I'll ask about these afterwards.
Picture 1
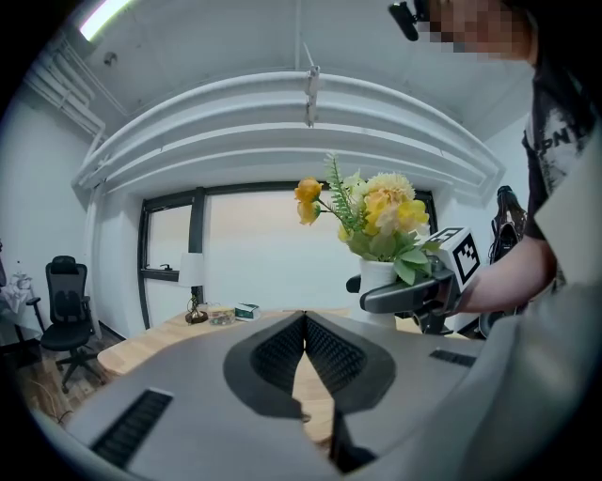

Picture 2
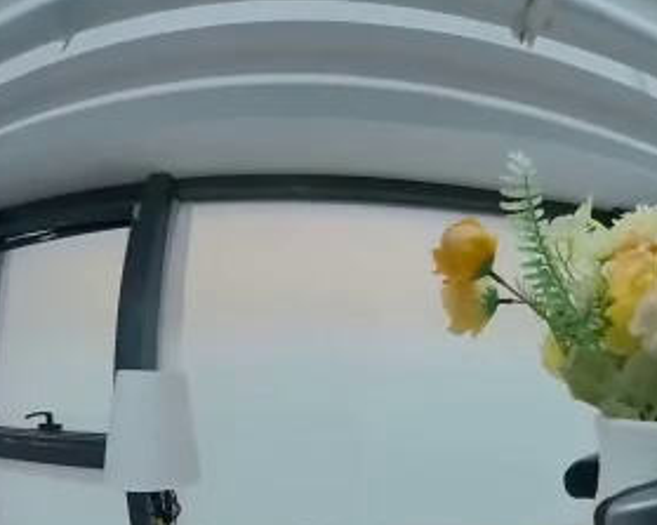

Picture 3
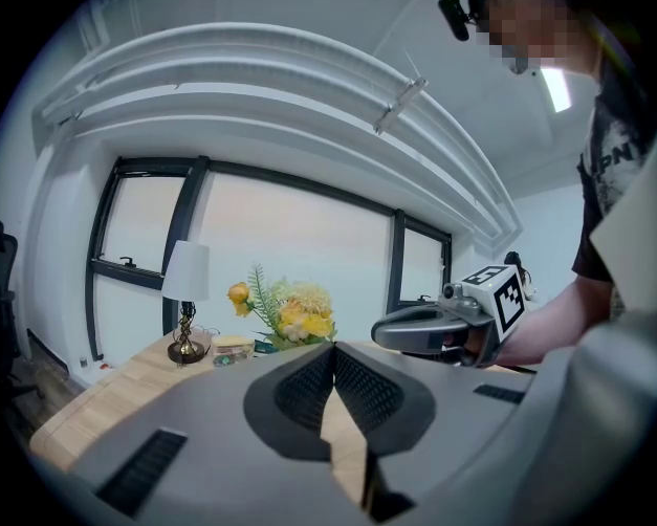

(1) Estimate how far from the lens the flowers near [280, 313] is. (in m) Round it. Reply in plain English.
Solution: From the lens, the flowers near [280, 313] are about 0.21 m away.
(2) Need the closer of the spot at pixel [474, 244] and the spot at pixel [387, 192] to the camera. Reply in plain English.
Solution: Of the spot at pixel [474, 244] and the spot at pixel [387, 192], the one in front from the camera's view is the spot at pixel [387, 192].
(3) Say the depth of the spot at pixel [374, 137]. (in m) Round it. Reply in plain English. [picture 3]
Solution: The camera's distance to the spot at pixel [374, 137] comes out to 0.84 m.
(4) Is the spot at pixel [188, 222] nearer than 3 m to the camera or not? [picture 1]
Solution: Yes
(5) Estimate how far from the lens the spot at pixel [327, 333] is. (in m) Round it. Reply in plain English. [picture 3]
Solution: The spot at pixel [327, 333] lies at roughly 0.21 m from the camera.
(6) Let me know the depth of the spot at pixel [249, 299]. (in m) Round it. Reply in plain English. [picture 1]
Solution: The depth at the spot at pixel [249, 299] is 1.14 m.
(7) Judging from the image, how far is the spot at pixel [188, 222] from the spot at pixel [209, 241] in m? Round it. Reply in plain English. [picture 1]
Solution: Between the spot at pixel [188, 222] and the spot at pixel [209, 241], the distance is 0.31 m.
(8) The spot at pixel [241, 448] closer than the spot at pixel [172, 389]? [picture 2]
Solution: No
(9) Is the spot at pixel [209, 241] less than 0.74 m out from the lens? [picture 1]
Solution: No
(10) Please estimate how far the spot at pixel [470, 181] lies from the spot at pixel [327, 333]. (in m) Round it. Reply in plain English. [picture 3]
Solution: distance from the spot at pixel [470, 181] to the spot at pixel [327, 333] is roughly 1.57 m
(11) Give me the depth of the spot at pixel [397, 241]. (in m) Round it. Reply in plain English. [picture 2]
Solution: From where the picture was taken, the spot at pixel [397, 241] is about 1.15 m away.
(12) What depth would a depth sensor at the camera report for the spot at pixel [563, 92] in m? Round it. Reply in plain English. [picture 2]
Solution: As far as I can tell, the spot at pixel [563, 92] is 0.92 m from the camera.
